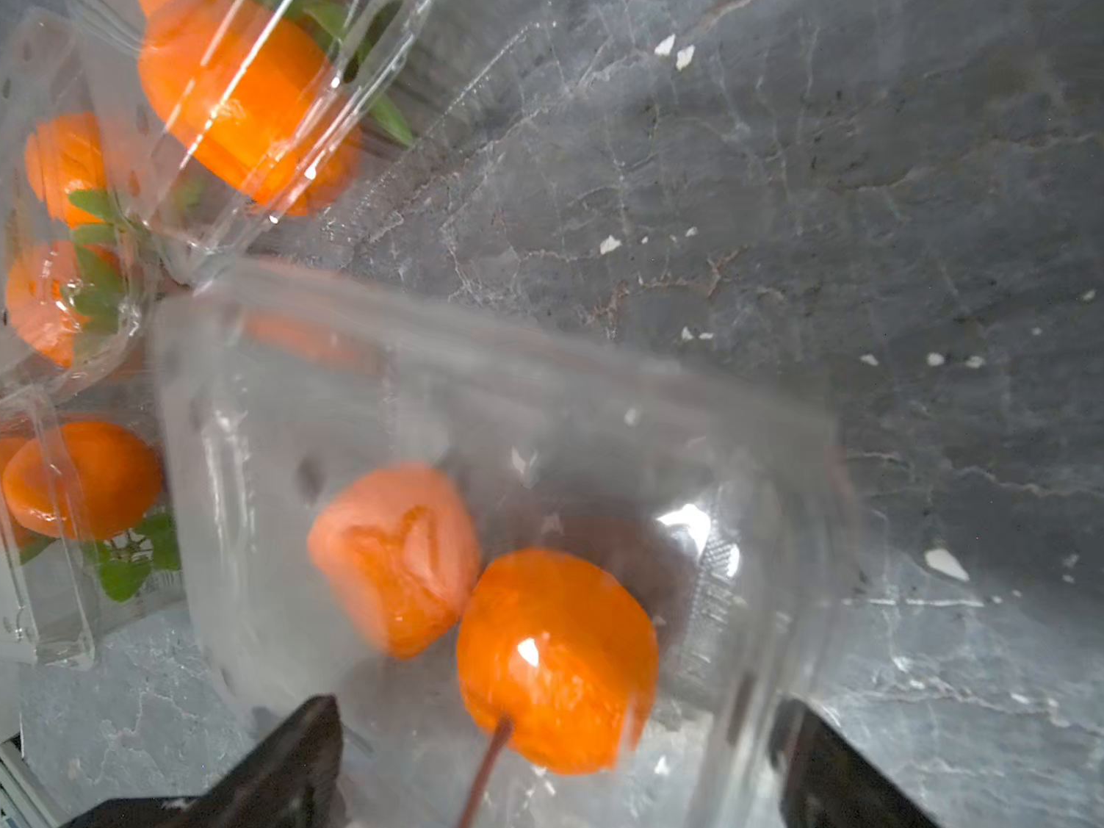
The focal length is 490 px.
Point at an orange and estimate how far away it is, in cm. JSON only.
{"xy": [115, 486], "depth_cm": 25.1}
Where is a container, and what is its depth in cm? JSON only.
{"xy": [52, 275], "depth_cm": 19.7}
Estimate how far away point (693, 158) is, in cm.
14.2
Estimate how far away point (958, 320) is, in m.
0.12
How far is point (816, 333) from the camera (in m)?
0.13
